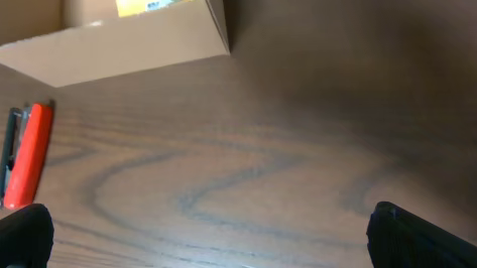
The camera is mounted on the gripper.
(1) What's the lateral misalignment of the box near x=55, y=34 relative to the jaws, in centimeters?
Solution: 11.2cm left
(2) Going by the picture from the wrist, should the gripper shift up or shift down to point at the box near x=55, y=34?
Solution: Up
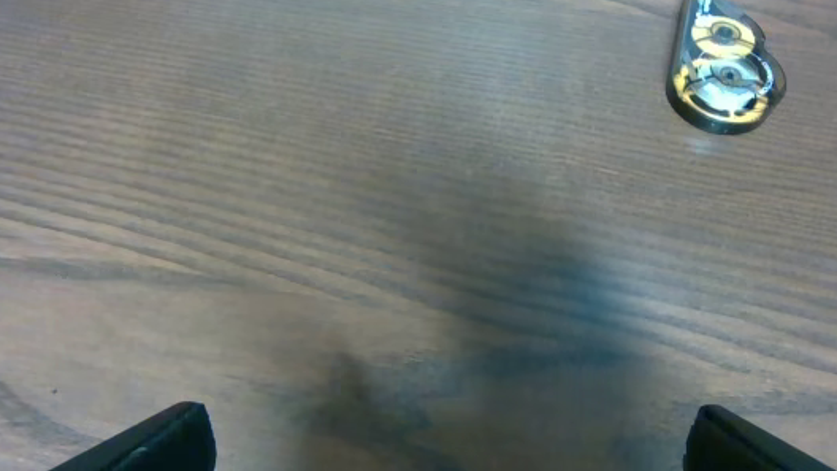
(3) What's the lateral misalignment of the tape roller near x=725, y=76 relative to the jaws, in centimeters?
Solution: 12.3cm right
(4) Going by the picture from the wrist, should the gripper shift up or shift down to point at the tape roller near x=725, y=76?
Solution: Up
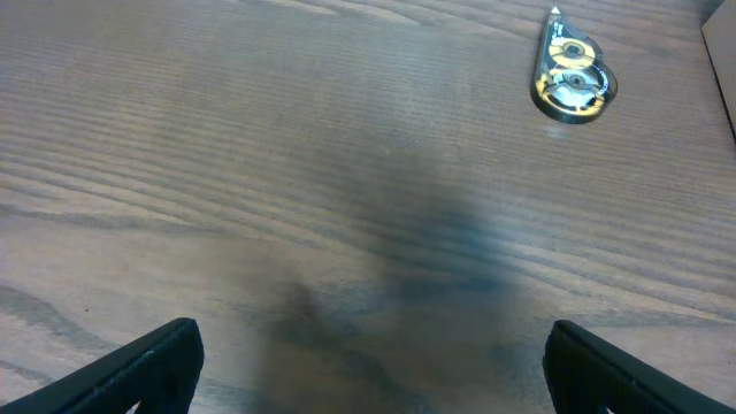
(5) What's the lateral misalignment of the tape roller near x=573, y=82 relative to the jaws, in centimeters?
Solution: 12.3cm right
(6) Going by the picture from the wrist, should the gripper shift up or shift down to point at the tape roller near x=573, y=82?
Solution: Up
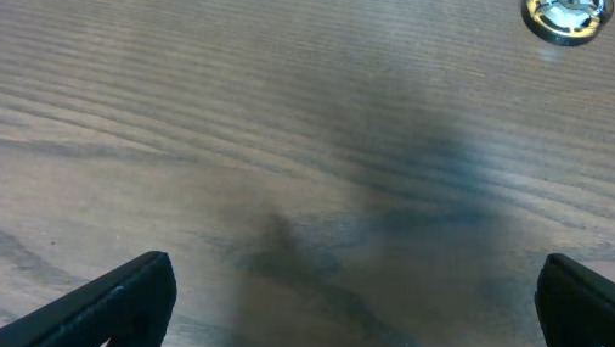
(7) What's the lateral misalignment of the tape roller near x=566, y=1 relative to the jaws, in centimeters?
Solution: 12.3cm right
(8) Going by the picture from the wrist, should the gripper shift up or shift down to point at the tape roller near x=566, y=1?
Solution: Up
